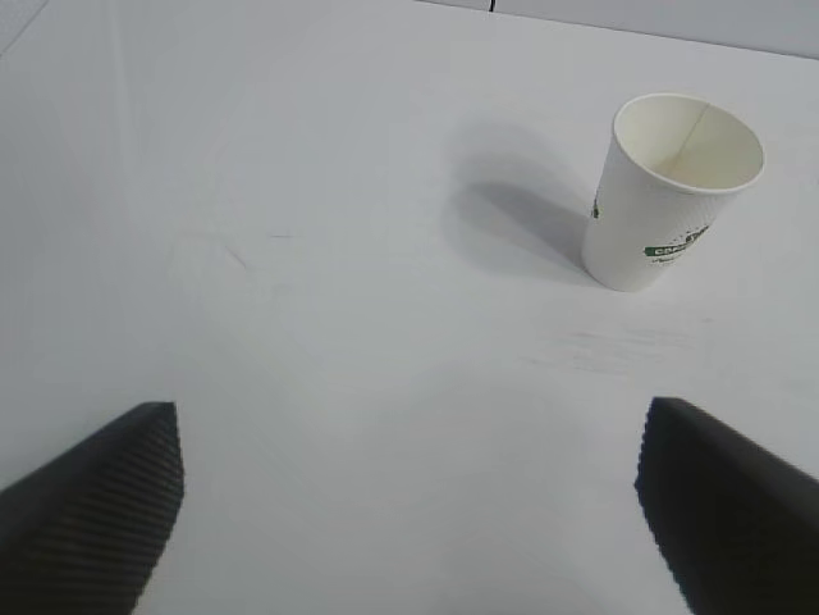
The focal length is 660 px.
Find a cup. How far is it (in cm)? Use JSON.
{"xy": [681, 159], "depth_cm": 45.4}
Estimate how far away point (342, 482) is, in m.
0.37
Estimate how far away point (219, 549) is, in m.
0.34
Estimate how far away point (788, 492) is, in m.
0.09
